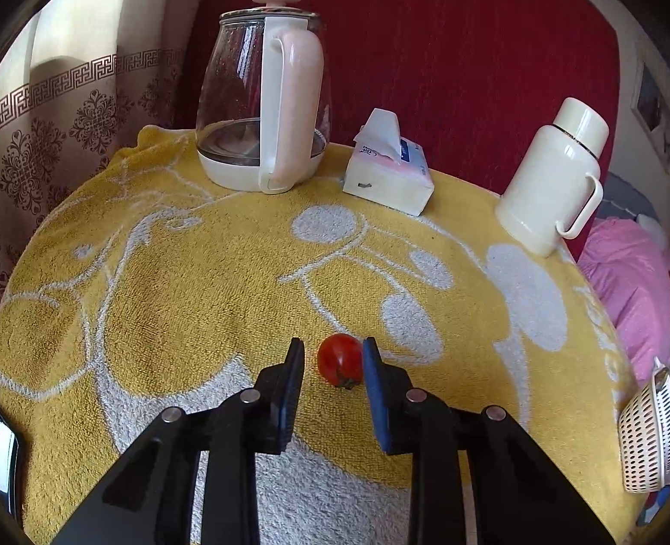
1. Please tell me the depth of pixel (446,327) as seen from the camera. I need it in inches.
approx. 7.1in
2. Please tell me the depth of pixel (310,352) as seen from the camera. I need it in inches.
approx. 5.8in
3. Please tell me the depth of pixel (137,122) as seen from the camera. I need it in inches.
approx. 18.0in
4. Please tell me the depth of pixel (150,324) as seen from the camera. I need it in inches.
approx. 5.1in
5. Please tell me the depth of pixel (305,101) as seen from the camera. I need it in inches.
approx. 6.1in
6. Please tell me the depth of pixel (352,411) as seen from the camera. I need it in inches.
approx. 5.1in
